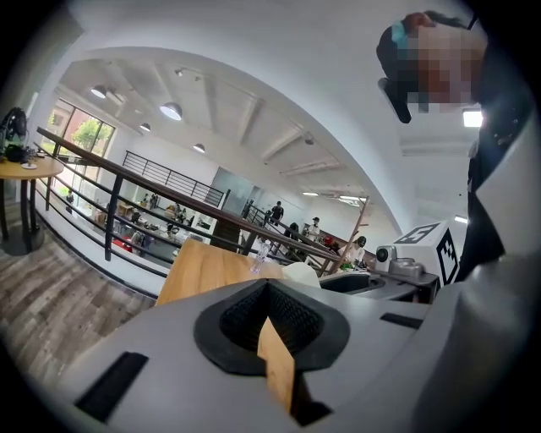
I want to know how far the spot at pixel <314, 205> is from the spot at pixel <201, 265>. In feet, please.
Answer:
~23.5 feet
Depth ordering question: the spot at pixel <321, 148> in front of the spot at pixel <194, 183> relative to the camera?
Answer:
Yep
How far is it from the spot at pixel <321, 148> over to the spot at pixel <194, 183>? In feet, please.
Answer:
~19.1 feet
